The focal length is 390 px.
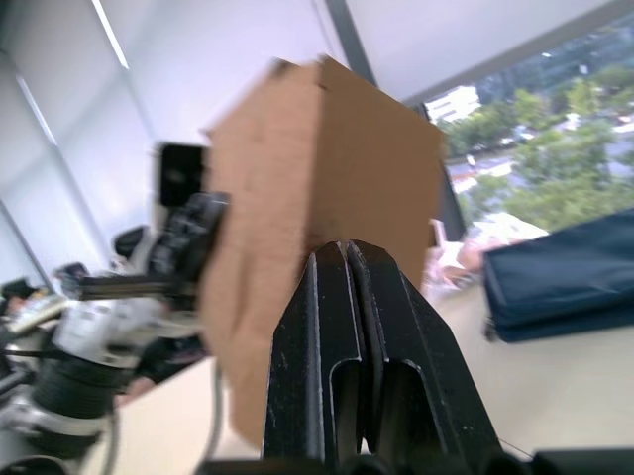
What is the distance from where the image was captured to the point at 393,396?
0.200 feet

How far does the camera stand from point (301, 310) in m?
0.07

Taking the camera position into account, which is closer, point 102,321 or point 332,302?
point 332,302

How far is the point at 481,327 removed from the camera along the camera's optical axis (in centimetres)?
47.4

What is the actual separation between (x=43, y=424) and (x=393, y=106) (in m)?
0.31

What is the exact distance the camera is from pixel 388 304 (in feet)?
0.22

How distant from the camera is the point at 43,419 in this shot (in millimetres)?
265

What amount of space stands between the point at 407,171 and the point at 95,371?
25.9 cm

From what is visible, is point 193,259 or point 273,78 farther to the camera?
point 193,259

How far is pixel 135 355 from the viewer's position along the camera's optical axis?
0.917 ft

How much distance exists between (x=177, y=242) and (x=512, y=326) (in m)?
0.38

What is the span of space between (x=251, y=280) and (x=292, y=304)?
6.6 centimetres

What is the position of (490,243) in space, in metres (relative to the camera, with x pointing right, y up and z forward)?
(0.266, -0.010, 0.612)

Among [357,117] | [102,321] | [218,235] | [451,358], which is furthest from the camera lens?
[102,321]

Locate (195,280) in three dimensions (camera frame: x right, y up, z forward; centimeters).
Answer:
(-6.3, -2.2, 19.7)

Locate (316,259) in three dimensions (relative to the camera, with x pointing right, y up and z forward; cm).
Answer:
(-0.1, -0.4, 7.9)

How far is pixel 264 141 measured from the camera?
132mm

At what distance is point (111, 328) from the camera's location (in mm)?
267

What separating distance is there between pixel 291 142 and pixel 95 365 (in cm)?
24.8

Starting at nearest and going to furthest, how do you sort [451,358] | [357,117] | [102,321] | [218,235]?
[451,358] → [357,117] → [218,235] → [102,321]

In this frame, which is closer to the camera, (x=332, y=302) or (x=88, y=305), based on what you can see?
(x=332, y=302)

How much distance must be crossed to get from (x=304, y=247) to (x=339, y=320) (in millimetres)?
43

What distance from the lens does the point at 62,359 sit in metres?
0.27
